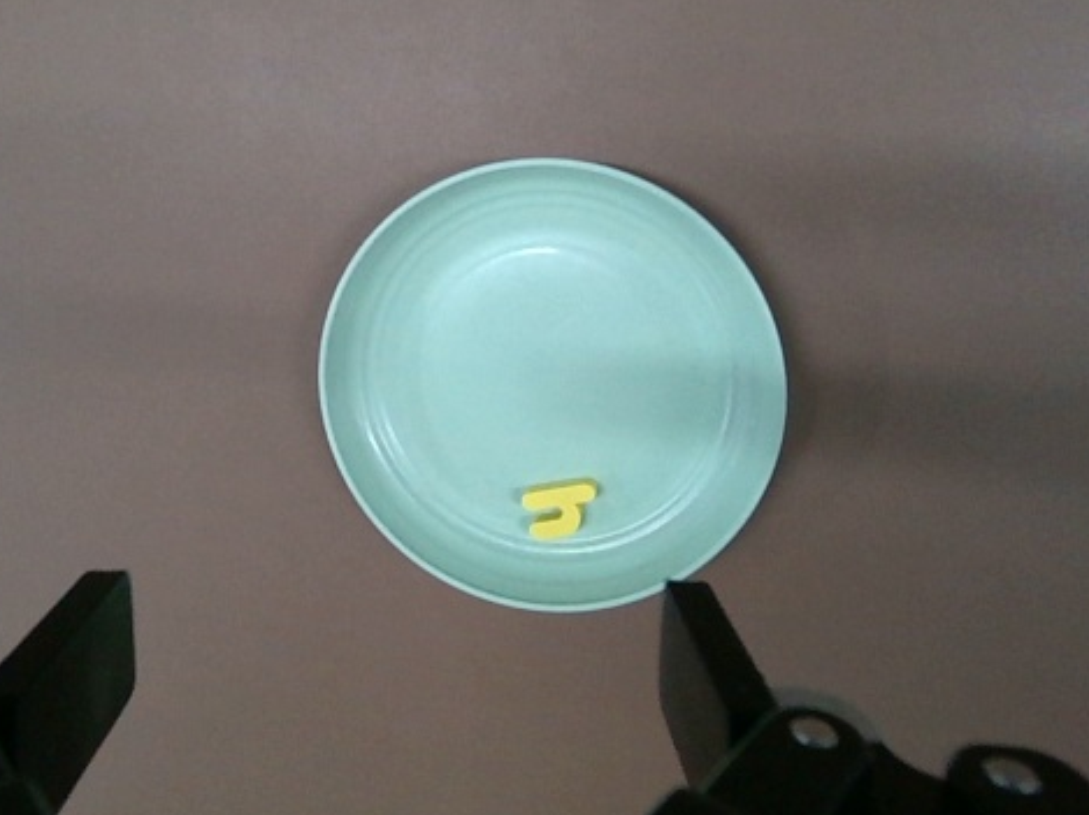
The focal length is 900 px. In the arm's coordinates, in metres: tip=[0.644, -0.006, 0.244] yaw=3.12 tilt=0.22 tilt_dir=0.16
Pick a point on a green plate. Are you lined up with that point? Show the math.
Green plate: pixel (544, 330)
Where the gripper would land: (553, 353)
Error right in the picture ≈ -0.004 m
Error up in the picture ≈ 0.010 m
Picture right, in the arm's axes = (cos(yaw), sin(yaw)) = (cos(3.12), sin(3.12)) = (-1.000, 0.022)
Picture up, in the arm's axes = (-sin(yaw), cos(yaw)) = (-0.022, -1.000)
Move = error right × picture right + error up × picture up = -0.004 × (-1.000, 0.022) + 0.010 × (-0.022, -1.000) = (0.004, -0.010) m
Target = tip + move = (0.644, -0.006) + (0.004, -0.010) = (0.648, -0.016) m
Distance to move = √(0.004² + (-0.010)²) = 0.011 m
Lined up (within 0.02 m)? 0.011 < 0.02, so yes
